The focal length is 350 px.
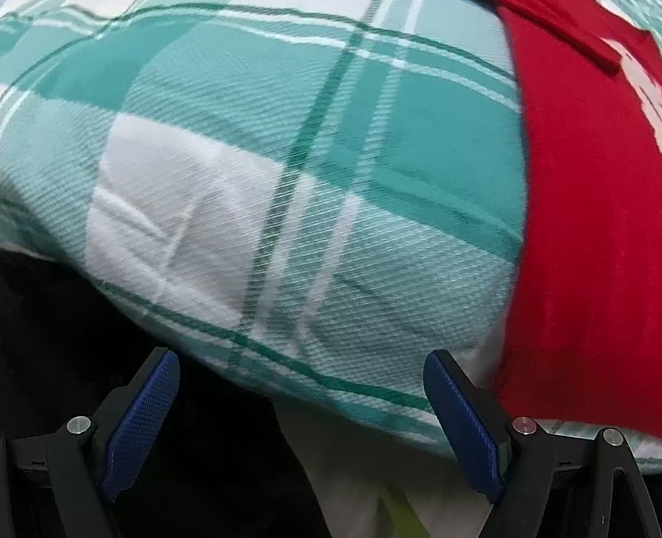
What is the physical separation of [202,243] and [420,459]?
572 mm

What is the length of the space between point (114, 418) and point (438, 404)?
0.094m

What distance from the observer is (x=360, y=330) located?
0.124 meters

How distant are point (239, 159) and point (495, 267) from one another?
9.5 centimetres

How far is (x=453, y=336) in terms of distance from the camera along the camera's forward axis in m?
0.121

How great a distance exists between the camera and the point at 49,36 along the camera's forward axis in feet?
0.445

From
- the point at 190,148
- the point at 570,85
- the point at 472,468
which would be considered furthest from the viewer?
the point at 570,85

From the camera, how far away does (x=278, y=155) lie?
0.364 feet

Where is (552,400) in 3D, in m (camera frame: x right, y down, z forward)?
(0.096, 0.056, 0.121)

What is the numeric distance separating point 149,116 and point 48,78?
8.5 cm

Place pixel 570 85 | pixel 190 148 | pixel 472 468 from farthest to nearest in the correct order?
pixel 570 85 → pixel 190 148 → pixel 472 468

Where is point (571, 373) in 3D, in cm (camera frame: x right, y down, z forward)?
(10.1, 4.4, 11.5)

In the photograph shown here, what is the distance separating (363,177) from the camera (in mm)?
112

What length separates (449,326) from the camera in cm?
12.0

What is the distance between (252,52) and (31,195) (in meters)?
0.117

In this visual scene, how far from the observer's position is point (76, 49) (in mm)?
129

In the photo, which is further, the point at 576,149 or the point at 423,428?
the point at 423,428

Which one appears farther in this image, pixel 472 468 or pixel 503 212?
pixel 503 212

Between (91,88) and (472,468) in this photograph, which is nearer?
(472,468)

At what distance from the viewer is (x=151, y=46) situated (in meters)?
0.124

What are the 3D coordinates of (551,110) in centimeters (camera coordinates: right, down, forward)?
(10.2, -7.0, 12.3)

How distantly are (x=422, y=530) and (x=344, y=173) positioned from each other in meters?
0.474

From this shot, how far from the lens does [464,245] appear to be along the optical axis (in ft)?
0.368
